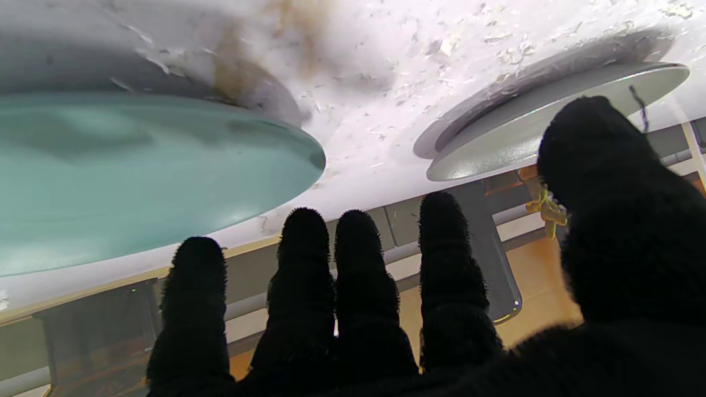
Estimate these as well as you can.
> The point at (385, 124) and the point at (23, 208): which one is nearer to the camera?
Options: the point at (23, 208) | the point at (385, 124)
the point at (23, 208)
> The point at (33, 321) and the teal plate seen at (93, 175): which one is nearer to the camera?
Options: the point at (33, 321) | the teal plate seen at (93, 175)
the teal plate seen at (93, 175)
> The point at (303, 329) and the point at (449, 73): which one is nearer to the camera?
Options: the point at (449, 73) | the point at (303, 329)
the point at (303, 329)
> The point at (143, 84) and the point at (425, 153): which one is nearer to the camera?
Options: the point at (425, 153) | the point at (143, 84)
the point at (143, 84)
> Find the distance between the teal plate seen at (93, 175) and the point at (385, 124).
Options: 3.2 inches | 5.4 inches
5.4 inches
